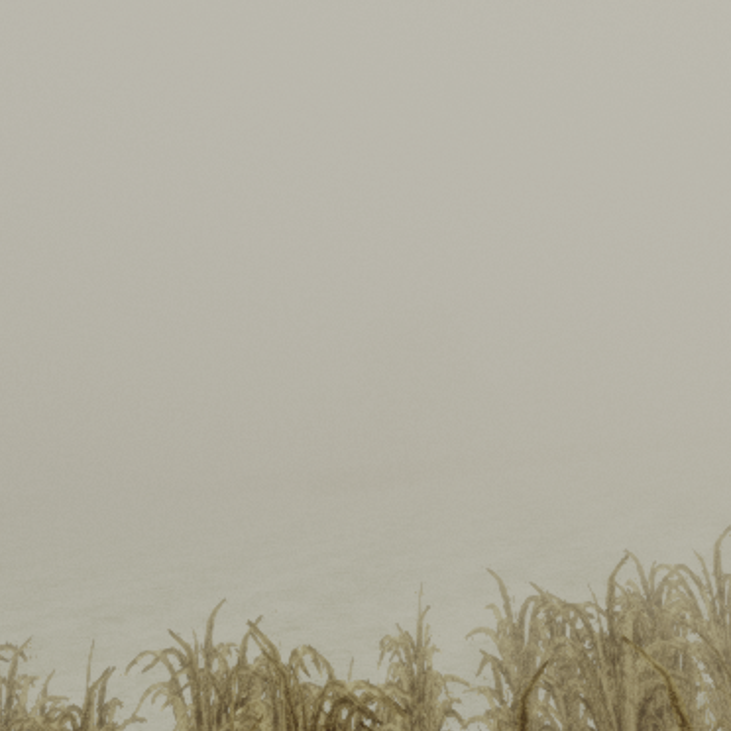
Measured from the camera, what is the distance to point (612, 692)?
17.0 feet

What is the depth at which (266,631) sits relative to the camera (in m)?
13.6

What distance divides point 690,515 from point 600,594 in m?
12.2

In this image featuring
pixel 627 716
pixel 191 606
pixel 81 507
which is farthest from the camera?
pixel 81 507

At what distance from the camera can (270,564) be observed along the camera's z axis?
22880 millimetres

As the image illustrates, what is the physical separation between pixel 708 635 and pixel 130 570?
76.5ft

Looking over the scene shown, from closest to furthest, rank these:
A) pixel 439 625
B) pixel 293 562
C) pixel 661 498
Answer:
pixel 439 625
pixel 293 562
pixel 661 498

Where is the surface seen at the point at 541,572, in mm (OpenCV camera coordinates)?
(4464, 5150, 15957)

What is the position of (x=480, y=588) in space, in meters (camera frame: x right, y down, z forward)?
(2.76, 5.19, 15.06)

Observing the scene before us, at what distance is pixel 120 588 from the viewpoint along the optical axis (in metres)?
21.5

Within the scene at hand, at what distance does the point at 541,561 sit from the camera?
17.5 meters

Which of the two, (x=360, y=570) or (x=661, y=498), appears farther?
(x=661, y=498)

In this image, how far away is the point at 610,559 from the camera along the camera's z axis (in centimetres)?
1664

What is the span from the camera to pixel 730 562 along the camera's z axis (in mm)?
14469

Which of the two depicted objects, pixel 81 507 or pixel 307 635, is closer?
pixel 307 635

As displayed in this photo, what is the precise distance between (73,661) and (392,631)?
6.30m

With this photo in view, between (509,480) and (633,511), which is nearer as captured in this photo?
(633,511)
